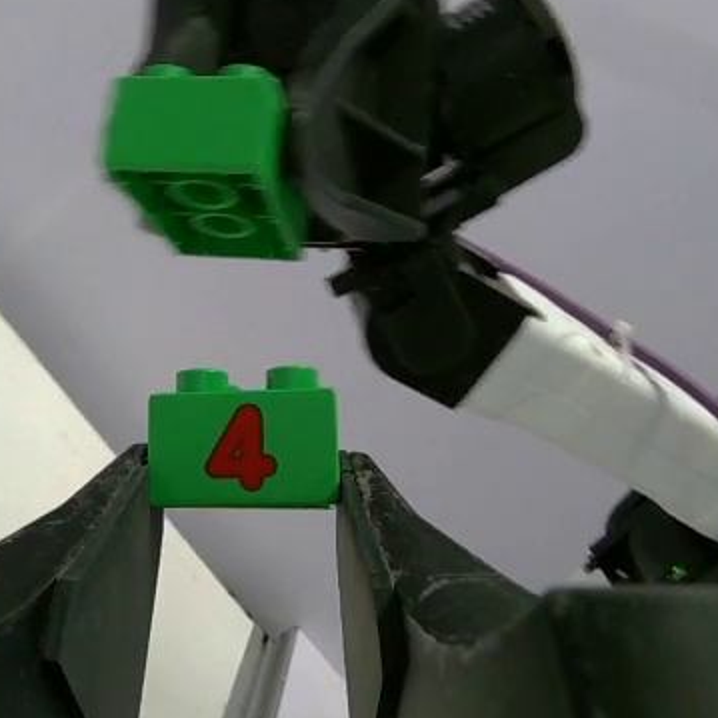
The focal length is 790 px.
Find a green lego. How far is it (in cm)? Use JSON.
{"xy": [227, 445], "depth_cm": 12.9}
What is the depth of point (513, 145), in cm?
30.7
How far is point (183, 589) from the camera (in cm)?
72.9
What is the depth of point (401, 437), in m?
0.78
